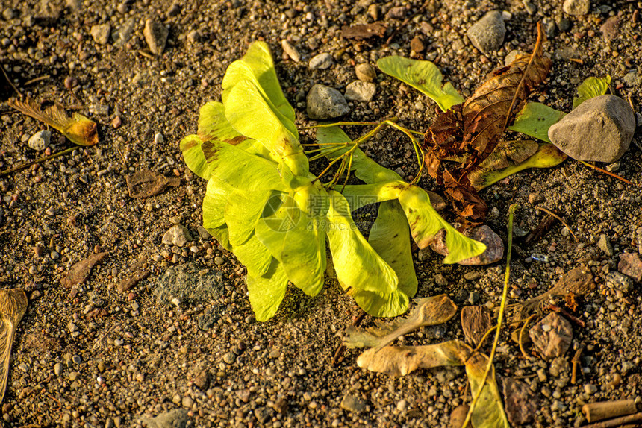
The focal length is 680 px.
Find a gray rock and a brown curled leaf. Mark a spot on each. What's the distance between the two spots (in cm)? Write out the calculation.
Gray rock: pixel (596, 130), depth ≈ 20.9 cm
Brown curled leaf: pixel (480, 127), depth ≈ 21.1 cm
Gap in the image plane ≈ 3.5 cm
Depth gap = 21.1 - 20.9 = 0.2 cm
Straight-line distance = √(gap in the image plane² + depth gap²) = √(3.5² + 0.2²) = 3.5 cm
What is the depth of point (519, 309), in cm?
20.4
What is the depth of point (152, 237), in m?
0.225
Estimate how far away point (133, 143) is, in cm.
23.8
